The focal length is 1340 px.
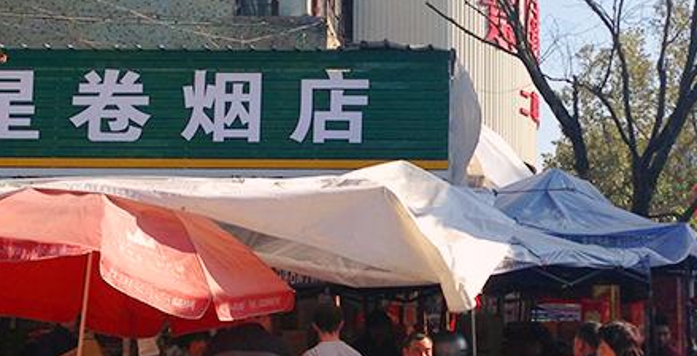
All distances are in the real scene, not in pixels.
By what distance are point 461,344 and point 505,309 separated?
837cm

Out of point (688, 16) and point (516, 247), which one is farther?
point (688, 16)

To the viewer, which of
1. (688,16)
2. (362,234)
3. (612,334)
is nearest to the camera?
(612,334)

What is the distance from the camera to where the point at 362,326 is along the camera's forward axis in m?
13.1

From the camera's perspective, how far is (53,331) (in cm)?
1202

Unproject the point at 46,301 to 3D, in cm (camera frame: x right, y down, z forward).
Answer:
(-192, 79, 877)

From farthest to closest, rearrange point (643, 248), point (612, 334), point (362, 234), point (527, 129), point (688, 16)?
point (527, 129), point (688, 16), point (643, 248), point (362, 234), point (612, 334)

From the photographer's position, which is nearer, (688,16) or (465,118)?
(465,118)

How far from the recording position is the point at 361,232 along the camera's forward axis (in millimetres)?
8555

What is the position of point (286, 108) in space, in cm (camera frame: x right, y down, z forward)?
(-61, -69, 1343)

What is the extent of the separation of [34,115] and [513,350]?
557 centimetres

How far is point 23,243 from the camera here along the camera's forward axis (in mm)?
7312

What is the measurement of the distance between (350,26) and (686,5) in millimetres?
5583

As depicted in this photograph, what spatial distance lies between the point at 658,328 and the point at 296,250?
21.3 ft

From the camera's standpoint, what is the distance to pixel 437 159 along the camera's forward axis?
13.2m

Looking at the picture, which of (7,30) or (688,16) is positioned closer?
(7,30)

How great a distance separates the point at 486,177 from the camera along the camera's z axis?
56.5ft

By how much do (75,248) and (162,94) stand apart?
20.8 ft

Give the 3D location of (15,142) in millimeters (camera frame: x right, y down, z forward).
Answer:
(-3289, -355, 13583)

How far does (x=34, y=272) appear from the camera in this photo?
8495 millimetres

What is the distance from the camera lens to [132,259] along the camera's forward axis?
7579 mm

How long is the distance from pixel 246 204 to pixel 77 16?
813cm

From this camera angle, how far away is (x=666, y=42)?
16.5 m
